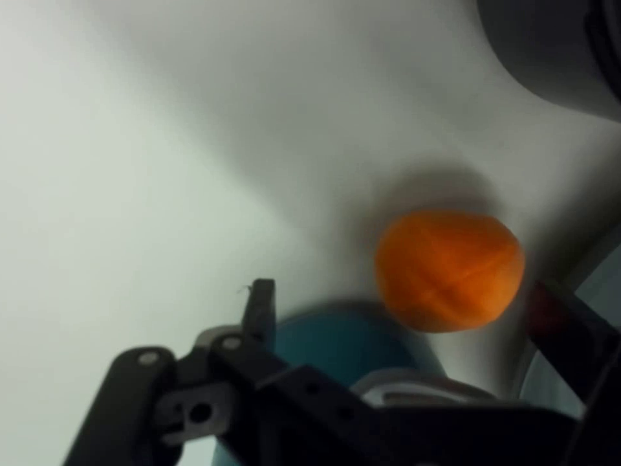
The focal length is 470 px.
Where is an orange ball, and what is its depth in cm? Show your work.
Position in the image: (449, 253)
Endpoints: (376, 271), (523, 271)
Span in the image = 523 − 376 = 147 px
Physical span ≈ 5.9 cm
Distance = focal length × physical span ÷ span in the image = 470 × 5.9 ÷ 147 = 18.9 cm
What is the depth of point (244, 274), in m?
0.225
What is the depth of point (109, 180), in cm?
20.3
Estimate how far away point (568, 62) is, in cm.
13.3
